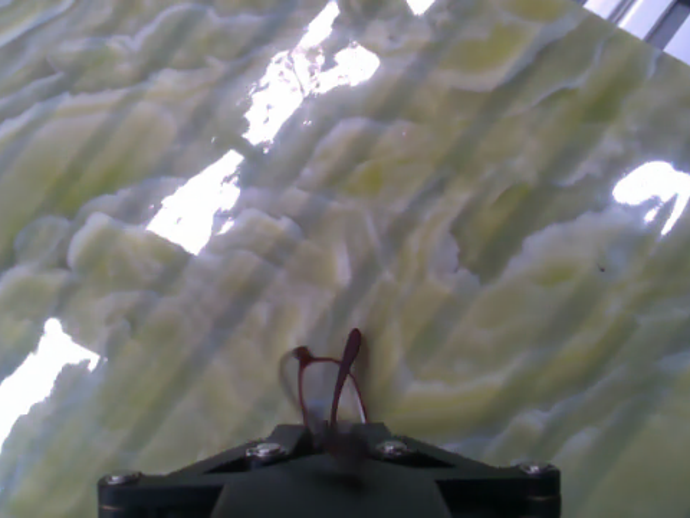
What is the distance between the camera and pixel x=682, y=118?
Maybe 0.272 m.
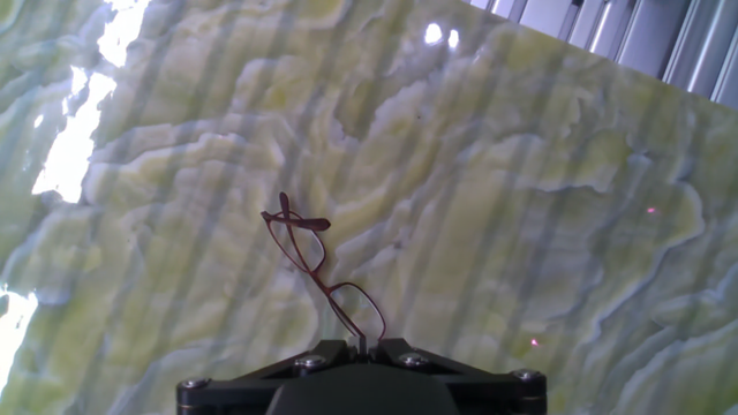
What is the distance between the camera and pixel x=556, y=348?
Maybe 0.387 m.
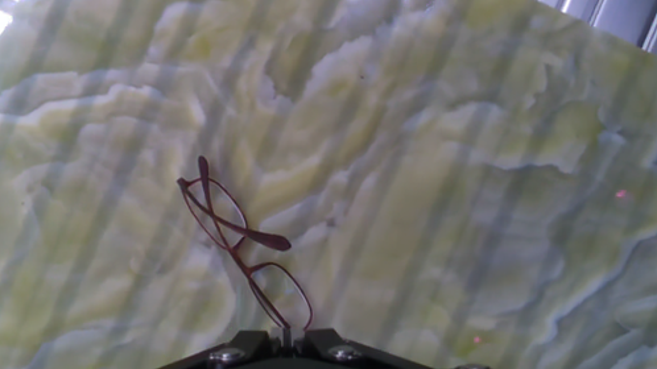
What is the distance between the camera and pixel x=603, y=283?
Maybe 0.404 m.
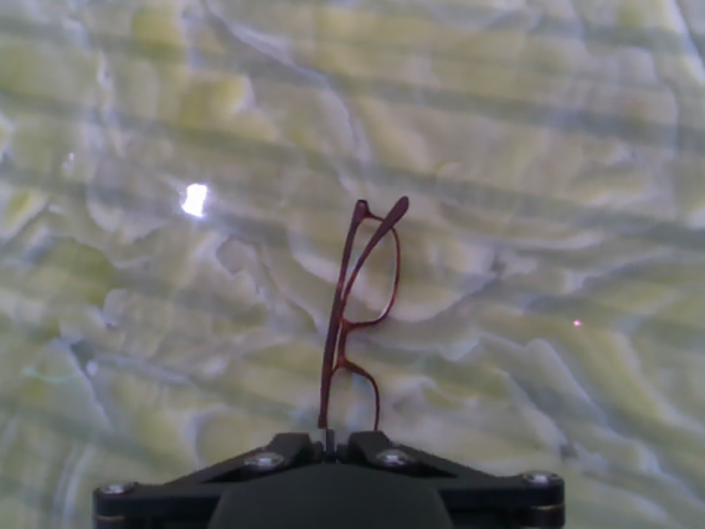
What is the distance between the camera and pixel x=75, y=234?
Maybe 0.343 m.
